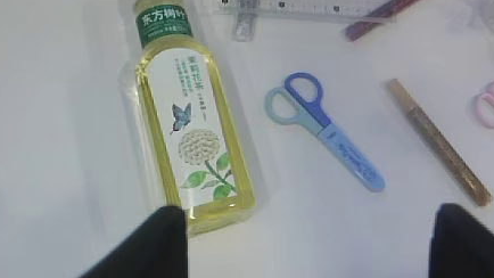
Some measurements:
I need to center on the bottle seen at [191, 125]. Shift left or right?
Left.
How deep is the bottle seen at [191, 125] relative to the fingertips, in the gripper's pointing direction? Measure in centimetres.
25.4 cm.
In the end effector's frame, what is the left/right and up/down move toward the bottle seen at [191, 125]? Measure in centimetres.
Left 7.9 cm, then down 8.6 cm.
